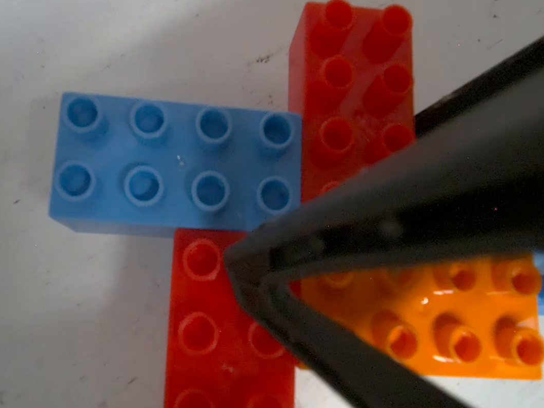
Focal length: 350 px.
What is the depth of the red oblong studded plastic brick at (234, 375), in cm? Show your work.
Real size: about 3.1 cm
Edge pixels: (166, 372), (293, 378)
Size in pixels = sqrt((293 - 166)^2 + (378 - 372)^2) = 127 px
Depth = focal length * real size / size in pixels = 350 * 3.1 / 127 = 8.5 cm
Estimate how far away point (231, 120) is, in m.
0.087
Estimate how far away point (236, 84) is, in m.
0.134
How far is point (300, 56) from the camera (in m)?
0.100
